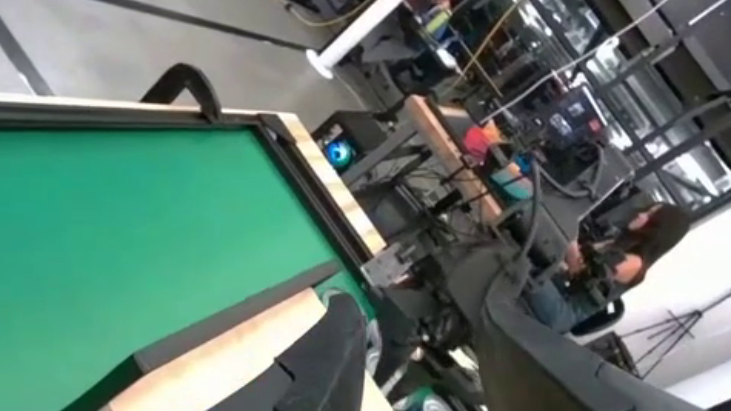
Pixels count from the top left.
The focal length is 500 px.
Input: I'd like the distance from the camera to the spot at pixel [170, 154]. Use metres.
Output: 0.634 metres
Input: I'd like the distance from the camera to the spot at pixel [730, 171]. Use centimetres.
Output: 365.3 centimetres
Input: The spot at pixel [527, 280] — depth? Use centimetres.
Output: 49.1 centimetres
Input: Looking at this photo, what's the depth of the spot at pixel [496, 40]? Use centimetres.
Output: 384.5 centimetres
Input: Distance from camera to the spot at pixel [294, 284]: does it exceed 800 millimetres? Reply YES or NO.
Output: NO
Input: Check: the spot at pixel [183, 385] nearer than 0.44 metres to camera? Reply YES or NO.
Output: YES
